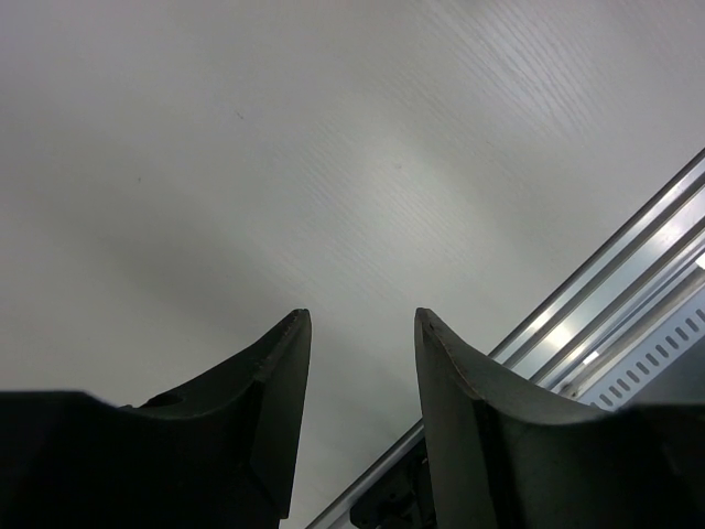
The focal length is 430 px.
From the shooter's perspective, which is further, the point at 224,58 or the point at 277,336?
the point at 224,58

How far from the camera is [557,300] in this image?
35.5 centimetres

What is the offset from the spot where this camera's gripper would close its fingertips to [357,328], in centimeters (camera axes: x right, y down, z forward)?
(-0.2, 3.3, 20.3)

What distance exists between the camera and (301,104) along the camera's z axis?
0.971 ft

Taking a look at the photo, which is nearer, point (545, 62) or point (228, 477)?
point (228, 477)

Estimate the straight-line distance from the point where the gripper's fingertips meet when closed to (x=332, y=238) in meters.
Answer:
0.183

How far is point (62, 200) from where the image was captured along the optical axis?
0.305 metres

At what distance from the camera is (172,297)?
1.093 feet

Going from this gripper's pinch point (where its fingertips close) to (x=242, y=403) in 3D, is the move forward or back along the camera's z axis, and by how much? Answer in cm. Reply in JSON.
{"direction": "back", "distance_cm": 7.6}

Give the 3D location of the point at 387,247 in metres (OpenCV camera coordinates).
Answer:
(0.022, -0.014, 0.332)

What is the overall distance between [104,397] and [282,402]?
32.9cm

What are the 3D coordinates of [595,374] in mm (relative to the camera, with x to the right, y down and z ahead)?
(210, 96, 377)

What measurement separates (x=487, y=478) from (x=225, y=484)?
39mm

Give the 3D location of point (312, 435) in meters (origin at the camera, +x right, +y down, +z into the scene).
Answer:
(-0.041, 0.152, 0.382)

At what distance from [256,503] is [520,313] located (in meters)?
0.316

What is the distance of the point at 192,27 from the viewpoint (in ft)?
0.908

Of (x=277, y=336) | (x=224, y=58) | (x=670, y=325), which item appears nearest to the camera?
(x=277, y=336)

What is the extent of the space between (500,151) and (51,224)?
0.332m

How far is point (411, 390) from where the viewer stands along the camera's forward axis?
37.4cm

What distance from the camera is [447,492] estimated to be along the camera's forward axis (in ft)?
0.309

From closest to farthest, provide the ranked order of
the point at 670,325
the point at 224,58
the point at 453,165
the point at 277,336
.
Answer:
1. the point at 277,336
2. the point at 224,58
3. the point at 453,165
4. the point at 670,325

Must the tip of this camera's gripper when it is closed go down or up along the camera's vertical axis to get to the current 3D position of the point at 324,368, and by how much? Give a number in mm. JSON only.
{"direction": "down", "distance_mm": 67}

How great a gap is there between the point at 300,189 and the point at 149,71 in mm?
125

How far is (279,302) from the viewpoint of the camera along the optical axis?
340 mm

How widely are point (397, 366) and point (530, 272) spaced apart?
0.134m

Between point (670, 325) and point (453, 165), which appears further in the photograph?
point (670, 325)

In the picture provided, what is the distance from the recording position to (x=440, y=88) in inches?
11.74
